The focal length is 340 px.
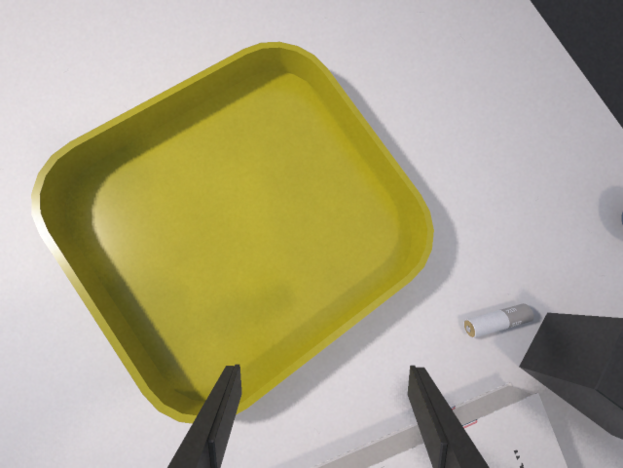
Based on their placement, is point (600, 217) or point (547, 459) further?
point (600, 217)

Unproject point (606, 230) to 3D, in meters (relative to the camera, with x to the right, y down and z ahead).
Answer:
(0.255, -0.003, 0.297)

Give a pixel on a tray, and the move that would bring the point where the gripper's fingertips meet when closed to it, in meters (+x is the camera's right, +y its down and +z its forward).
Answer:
[232, 225], offset (-0.064, -0.066, 0.114)

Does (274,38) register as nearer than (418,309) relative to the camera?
No

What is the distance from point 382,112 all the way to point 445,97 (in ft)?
0.197

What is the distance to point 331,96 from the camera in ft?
0.872

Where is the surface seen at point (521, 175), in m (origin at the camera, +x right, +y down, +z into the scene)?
(0.180, -0.050, 0.296)

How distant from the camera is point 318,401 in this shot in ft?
0.806

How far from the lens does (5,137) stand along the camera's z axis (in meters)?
0.249

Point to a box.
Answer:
(581, 365)

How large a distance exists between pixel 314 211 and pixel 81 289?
0.530 ft

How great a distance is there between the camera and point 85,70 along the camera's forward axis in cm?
26.5

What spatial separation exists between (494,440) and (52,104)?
39.2cm

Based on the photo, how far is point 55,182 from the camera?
0.755ft

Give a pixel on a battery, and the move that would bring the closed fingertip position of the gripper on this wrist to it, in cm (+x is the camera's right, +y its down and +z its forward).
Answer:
(498,320), offset (13.4, 0.5, 11.5)

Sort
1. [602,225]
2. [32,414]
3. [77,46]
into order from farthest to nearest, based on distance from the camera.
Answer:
[602,225]
[77,46]
[32,414]

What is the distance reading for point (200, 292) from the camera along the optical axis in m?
0.245

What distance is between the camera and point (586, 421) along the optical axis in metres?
0.267

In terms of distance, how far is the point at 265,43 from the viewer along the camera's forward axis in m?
0.253

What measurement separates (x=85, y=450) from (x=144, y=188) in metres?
0.177
